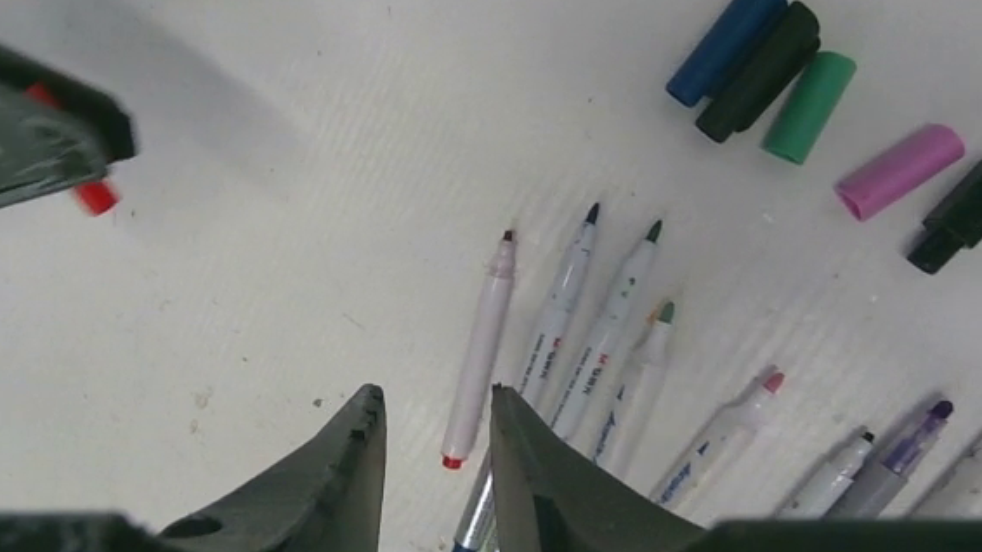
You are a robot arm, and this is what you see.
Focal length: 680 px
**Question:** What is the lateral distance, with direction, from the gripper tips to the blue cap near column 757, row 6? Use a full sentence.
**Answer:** The left/right displacement of the blue cap near column 757, row 6 relative to the tool tip is 3.6 inches right.

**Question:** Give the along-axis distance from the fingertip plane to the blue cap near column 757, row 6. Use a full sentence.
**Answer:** The blue cap near column 757, row 6 lies ahead of the gripper tips, along the gripper axis, by 4.3 inches.

